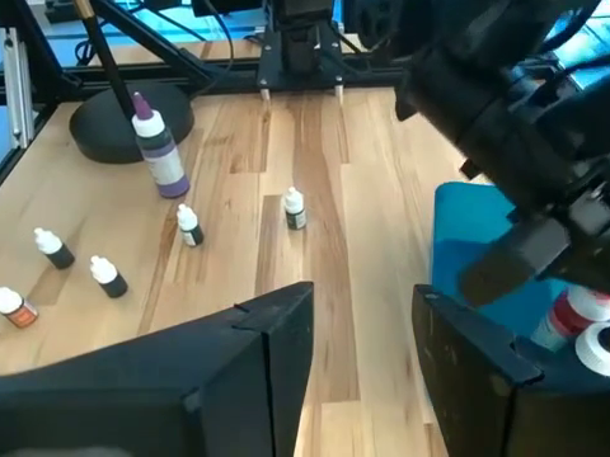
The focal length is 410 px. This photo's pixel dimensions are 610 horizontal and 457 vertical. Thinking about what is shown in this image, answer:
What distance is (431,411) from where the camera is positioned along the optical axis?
29.6cm

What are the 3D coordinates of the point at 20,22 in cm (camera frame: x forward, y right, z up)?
(55.2, -36.6, 26.6)

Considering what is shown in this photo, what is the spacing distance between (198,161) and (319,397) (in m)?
0.324

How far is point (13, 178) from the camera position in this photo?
51.6 centimetres

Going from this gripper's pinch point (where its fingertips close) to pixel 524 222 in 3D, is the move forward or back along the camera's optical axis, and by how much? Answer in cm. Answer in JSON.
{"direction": "forward", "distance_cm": 7.8}

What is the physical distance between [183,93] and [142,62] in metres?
0.125

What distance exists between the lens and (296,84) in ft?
1.929

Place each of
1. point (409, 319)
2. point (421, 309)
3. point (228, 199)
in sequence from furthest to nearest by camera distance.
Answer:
1. point (228, 199)
2. point (409, 319)
3. point (421, 309)

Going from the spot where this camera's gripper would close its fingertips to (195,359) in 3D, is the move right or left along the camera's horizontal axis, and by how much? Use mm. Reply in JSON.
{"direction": "left", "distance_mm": 31}

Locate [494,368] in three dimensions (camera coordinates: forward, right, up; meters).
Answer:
(0.062, 0.029, -0.022)

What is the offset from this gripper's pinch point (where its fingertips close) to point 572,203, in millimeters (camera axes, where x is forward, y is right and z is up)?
(87, 115, 31)

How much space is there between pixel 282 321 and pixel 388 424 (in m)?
0.261

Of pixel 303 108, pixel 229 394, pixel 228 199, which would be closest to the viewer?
pixel 229 394

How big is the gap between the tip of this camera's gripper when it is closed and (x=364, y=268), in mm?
284

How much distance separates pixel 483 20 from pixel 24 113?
599 mm

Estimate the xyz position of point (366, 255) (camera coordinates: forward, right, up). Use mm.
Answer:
(398, 60, -27)

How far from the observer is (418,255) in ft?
1.289

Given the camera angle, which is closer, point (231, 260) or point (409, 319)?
point (409, 319)

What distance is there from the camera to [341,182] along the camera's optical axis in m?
0.471

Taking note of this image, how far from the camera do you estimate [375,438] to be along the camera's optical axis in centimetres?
28.7

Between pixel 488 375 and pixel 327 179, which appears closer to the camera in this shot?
pixel 488 375

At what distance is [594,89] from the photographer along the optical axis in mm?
184

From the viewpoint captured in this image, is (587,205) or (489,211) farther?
(489,211)

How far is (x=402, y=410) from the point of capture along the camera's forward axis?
0.298 metres

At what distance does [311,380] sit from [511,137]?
0.732 feet

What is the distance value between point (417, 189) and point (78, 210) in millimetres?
378

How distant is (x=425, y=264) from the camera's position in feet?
1.265
